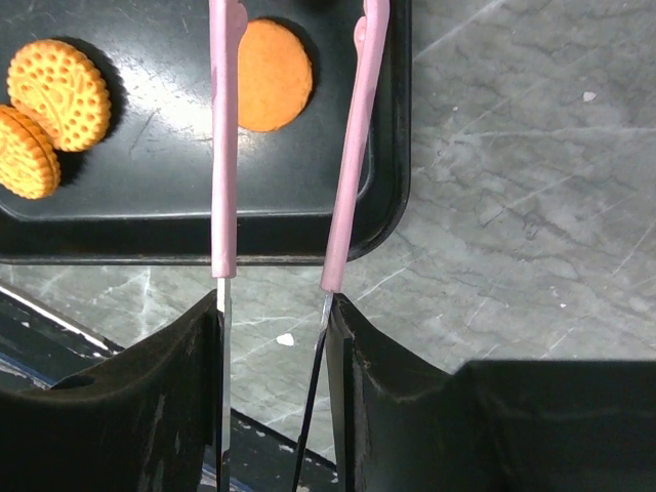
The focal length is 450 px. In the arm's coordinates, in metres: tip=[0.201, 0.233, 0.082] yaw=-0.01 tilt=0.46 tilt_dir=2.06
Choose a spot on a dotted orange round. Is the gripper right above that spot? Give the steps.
Dotted orange round: pixel (8, 140)
Going straight down, the gripper lands at: (316, 222)
Gap right in the image ~ -0.138 m
Gap up in the image ~ 0.036 m
Image right, in the arm's axes = (cos(yaw), sin(yaw)) = (cos(-0.01), sin(-0.01)) = (1.000, -0.010)
Image up, in the arm's axes = (-sin(yaw), cos(yaw)) = (0.010, 1.000)
Move = gap right * image right + gap up * image up = -0.138 * (1.000, -0.010) + 0.036 * (0.010, 1.000) = (-0.138, 0.037) m
Target = tip + move = (0.201, 0.233) + (-0.138, 0.037) = (0.063, 0.270) m
Distance to move = sqrt((-0.138)**2 + 0.037**2) = 0.143 m
Lined up (within 0.02 m)? 0.143 >= 0.02, so no
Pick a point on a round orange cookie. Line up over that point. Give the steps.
Round orange cookie: pixel (56, 87)
Going straight down, the gripper lands at: (316, 222)
Gap right in the image ~ -0.117 m
Gap up in the image ~ 0.057 m
Image right, in the arm's axes = (cos(yaw), sin(yaw)) = (cos(-0.01), sin(-0.01)) = (1.000, -0.010)
Image up, in the arm's axes = (-sin(yaw), cos(yaw)) = (0.010, 1.000)
Move = gap right * image right + gap up * image up = -0.117 * (1.000, -0.010) + 0.057 * (0.010, 1.000) = (-0.116, 0.058) m
Target = tip + move = (0.201, 0.233) + (-0.116, 0.058) = (0.085, 0.291) m
Distance to move = sqrt((-0.116)**2 + 0.058**2) = 0.130 m
Already lined up (within 0.02 m)? 0.130 >= 0.02, so no
